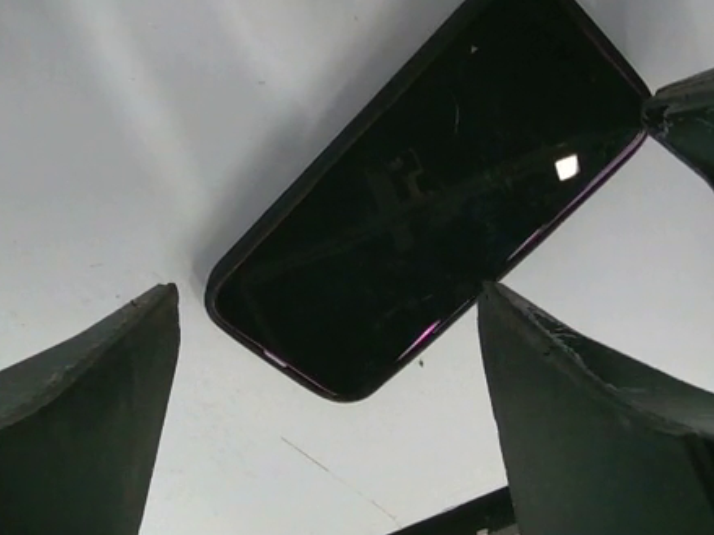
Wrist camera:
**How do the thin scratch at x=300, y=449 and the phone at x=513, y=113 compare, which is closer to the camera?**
The phone

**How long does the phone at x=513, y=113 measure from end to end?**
Approximately 5.9 in

